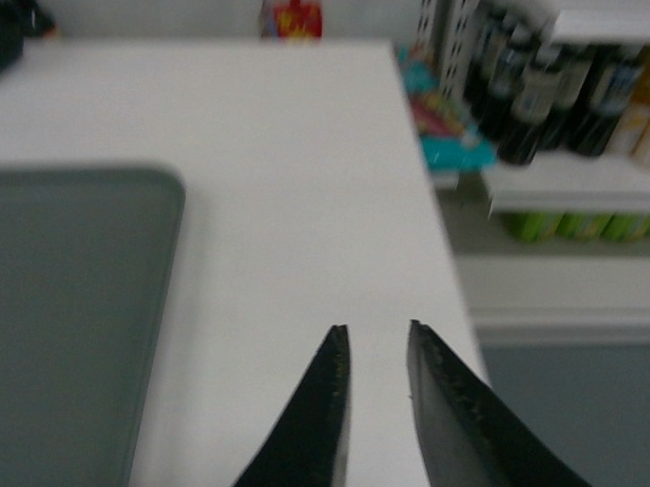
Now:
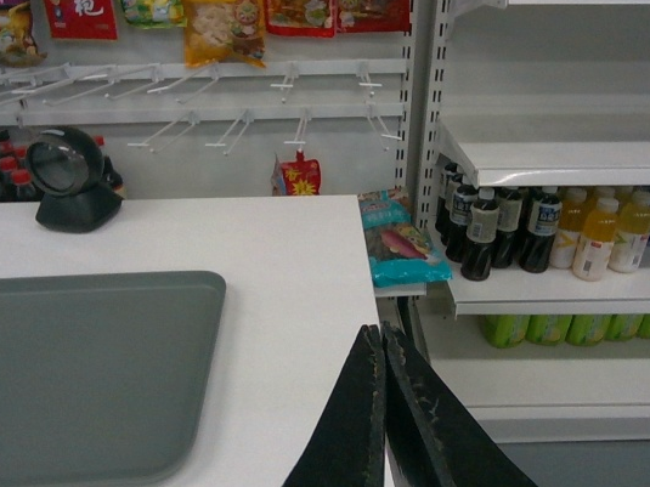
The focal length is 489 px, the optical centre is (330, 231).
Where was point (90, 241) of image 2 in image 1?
out of view
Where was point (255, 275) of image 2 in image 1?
[238, 168]
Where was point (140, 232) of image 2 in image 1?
[53, 93]
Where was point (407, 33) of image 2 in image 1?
out of view
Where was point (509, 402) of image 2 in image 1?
[535, 307]
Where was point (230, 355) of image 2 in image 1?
[194, 322]
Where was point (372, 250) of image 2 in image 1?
hidden
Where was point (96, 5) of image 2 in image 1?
out of view
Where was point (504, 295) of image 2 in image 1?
[551, 187]
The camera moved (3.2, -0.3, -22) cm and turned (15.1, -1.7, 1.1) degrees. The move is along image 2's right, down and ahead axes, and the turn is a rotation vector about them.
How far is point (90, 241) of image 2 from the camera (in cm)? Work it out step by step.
Same point in image 1: out of view, so can't triangulate
Estimated depth ≈ 63.7 cm
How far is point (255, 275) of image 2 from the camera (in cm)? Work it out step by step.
Same point in image 1: (238, 168)
Lens distortion: small
With the camera's turn undone = (238, 168) rotated by (-15.1, 1.7, -1.1) degrees = (253, 299)
Parallax in y = 299 - 275 = 24 px
Pixels from centre = 299 - 231 = 68 px
Depth = (focal length · move down - pixels from centre · move ahead) / parallax = (489 · (-0.3) - 68 · (-22)) / 24 = (-146.7 - (-1496)) / 24 = 1349.3 / 24 = 56.2 cm
